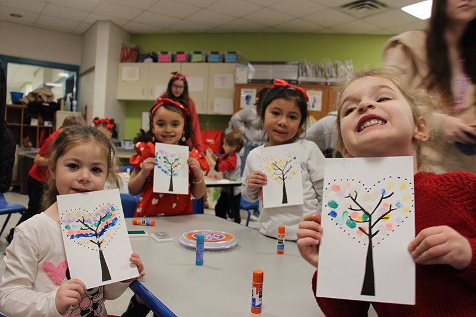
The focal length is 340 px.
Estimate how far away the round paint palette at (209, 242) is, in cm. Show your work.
Edge pixels: (179, 240), (237, 240)
Real size ~ 21.1 cm
Size in pixels = 237 - 179 = 58 px
Distance = focal length * real size / size in pixels = 340 * 21.1 / 58 = 123.7 cm
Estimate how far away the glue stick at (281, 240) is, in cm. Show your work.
Edge pixels: (281, 225), (280, 254)
Real size ~ 10.2 cm
Size in pixels = sqrt((281 - 280)**2 + (254 - 225)**2) = 29 px
Distance = focal length * real size / size in pixels = 340 * 10.2 / 29 = 119.6 cm
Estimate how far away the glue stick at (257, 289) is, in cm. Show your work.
Edge pixels: (258, 269), (256, 313)
Real size ~ 9.5 cm
Size in pixels = sqrt((258 - 256)**2 + (313 - 269)**2) = 44 px
Distance = focal length * real size / size in pixels = 340 * 9.5 / 44 = 73.4 cm
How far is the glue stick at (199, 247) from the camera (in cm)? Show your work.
Edge pixels: (200, 233), (199, 265)
Real size ~ 9.8 cm
Size in pixels = sqrt((200 - 199)**2 + (265 - 233)**2) = 32 px
Distance = focal length * real size / size in pixels = 340 * 9.8 / 32 = 104.1 cm
